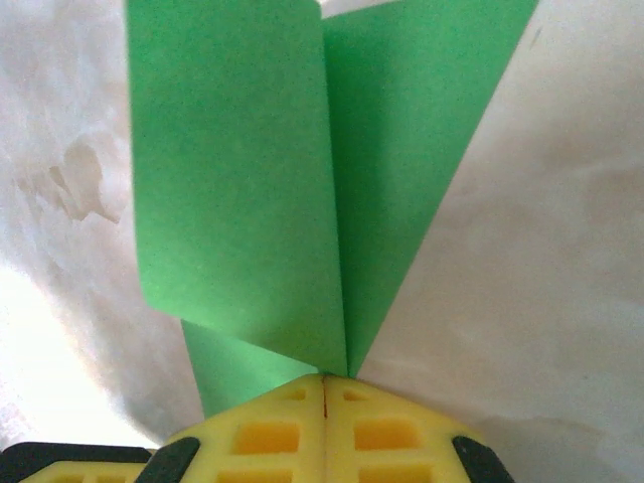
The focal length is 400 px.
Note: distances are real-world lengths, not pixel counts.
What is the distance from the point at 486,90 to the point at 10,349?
319 mm

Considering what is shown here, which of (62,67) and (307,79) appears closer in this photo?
(307,79)

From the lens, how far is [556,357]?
0.061 meters

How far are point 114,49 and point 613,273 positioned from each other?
0.402 ft

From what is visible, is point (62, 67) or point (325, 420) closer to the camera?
point (325, 420)

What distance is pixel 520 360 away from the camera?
64mm

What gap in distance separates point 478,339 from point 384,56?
0.163ft

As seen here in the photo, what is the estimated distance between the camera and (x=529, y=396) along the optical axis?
6.5 centimetres

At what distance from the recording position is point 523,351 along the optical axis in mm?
64

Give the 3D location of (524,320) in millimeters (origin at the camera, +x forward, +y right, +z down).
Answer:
(62, 32, 12)

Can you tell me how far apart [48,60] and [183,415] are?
12.7 centimetres

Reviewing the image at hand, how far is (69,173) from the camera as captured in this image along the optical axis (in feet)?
0.459

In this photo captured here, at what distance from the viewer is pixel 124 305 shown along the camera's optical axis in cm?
14.3

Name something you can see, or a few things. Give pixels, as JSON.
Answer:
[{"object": "paper", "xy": [302, 181]}]

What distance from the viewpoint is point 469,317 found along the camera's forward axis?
0.222 feet

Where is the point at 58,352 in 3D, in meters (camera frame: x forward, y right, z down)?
(0.202, -0.136, 0.055)

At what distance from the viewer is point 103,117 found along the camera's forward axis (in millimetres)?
117

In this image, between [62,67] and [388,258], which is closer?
[388,258]
